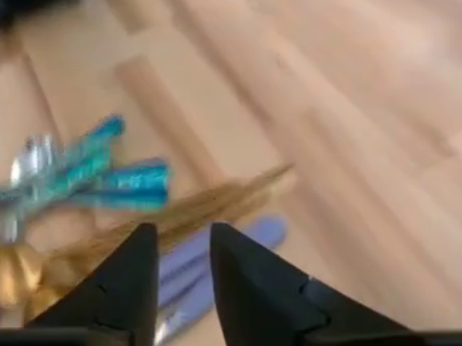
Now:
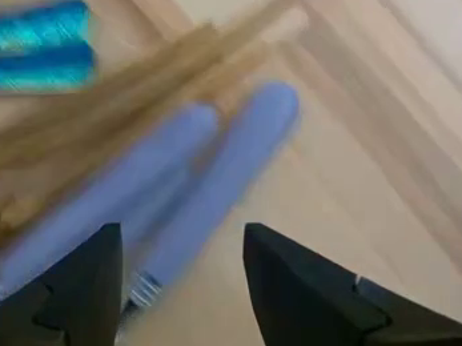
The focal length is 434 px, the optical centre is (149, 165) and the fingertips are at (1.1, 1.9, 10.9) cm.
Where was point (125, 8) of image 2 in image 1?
[191, 169]
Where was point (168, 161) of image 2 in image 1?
[199, 253]
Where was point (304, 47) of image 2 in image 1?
[294, 196]
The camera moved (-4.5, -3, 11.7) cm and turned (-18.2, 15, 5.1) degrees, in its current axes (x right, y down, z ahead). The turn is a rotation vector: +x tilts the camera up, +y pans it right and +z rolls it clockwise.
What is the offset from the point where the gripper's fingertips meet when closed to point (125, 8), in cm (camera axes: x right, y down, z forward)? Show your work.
Same point in image 1: (191, 169)
Lens distortion: small
Without the rotation = (191, 169) rotated by (18.2, -15, -5.1) degrees = (69, 27)
Disparity in x = 69 − 125 = -56 px
Pixels from centre = 69 − 149 = -80 px
Depth = (focal length × move right − pixels from centre × move ahead) / disparity = (434 × (-4.5) − (-80) × 11.7) / (-56) = (-1953 − (-936)) / (-56) = -1017 / (-56) = 18.2 cm
Right of the camera = (x − centre x) × depth / focal length = (125 − 149) × 18.2 / 434 = -1.0 cm
Down from the camera = (y − centre y) × depth / focal length = (8 − 165) × 18.2 / 434 = -6.6 cm
Offset = (right, down, depth) − fingertips = (-1.0, -6.6, 18.2) − (1.1, 1.9, 10.9) = (-2.1, -8.5, 7.3) cm
If I closed now, would that point be between the fingertips? no
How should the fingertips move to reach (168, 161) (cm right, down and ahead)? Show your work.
Same point in image 1: (199, 253)
Lens distortion: small
Without the rotation = (199, 253) rotated by (18.2, -15, -5.1) degrees = (85, 114)
Disparity in x = 85 − 168 = -83 px
Pixels from centre = 85 − 149 = -64 px
Depth = (focal length × move right − pixels from centre × move ahead) / disparity = (434 × (-4.5) − (-64) × 11.7) / (-83) = (-1953 − (-748.8)) / (-83) = -1204.2 / (-83) = 14.5 cm
Right of the camera = (x − centre x) × depth / focal length = (168 − 149) × 14.5 / 434 = 0.6 cm
Down from the camera = (y − centre y) × depth / focal length = (161 − 165) × 14.5 / 434 = -0.1 cm
Offset = (right, down, depth) − fingertips = (0.6, -0.1, 14.5) − (1.1, 1.9, 10.9) = (-0.5, -2.0, 3.6) cm
If I closed now, would that point be between the fingertips? no
